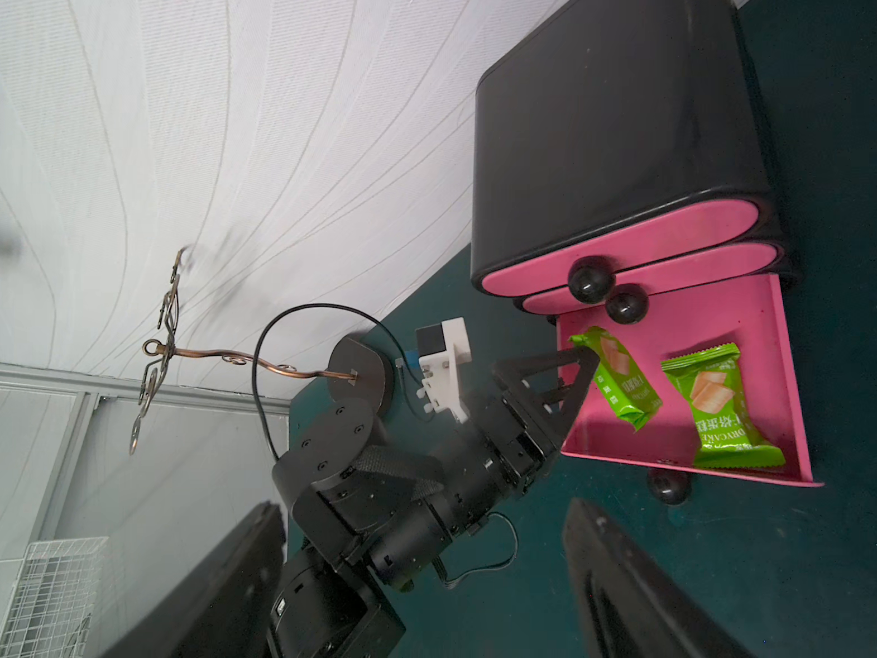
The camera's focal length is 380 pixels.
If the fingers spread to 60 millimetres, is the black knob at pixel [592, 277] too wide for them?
no
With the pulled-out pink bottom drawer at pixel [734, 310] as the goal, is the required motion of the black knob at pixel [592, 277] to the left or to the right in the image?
right
